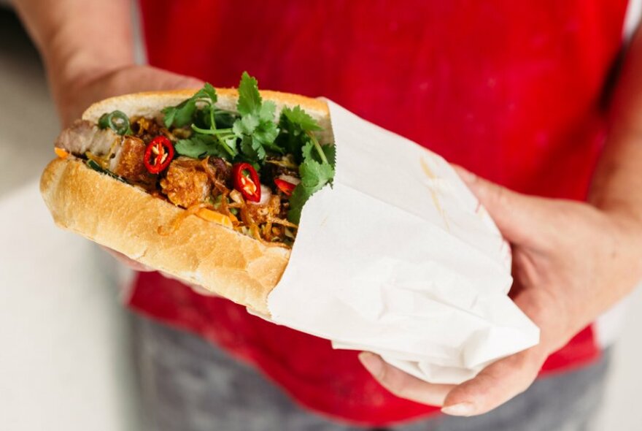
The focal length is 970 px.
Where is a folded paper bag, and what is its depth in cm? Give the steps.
Location: (401, 261)
Edge pixels: (327, 101), (482, 366)
Size in pixels = √((482 - 327)² + (366 - 101)²) = 307 px
Physical size ≈ 13.5 cm
Depth = focal length · physical size / size in pixels = 970 · 13.5 / 307 = 42.7 cm
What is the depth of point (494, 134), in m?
0.523
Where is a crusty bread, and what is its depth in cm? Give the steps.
Location: (147, 213)
Edge pixels: (49, 165), (285, 264)
Size in pixels = √((285 - 49)² + (264 - 165)²) = 256 px
Physical size ≈ 11.2 cm
Depth = focal length · physical size / size in pixels = 970 · 11.2 / 256 = 42.4 cm
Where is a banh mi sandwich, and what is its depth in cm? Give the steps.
Location: (195, 182)
Edge pixels: (40, 182), (329, 182)
Size in pixels = 329 - 40 = 289 px
Physical size ≈ 12.8 cm
Depth = focal length · physical size / size in pixels = 970 · 12.8 / 289 = 43.0 cm
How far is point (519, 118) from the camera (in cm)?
52.0
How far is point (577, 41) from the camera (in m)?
0.504
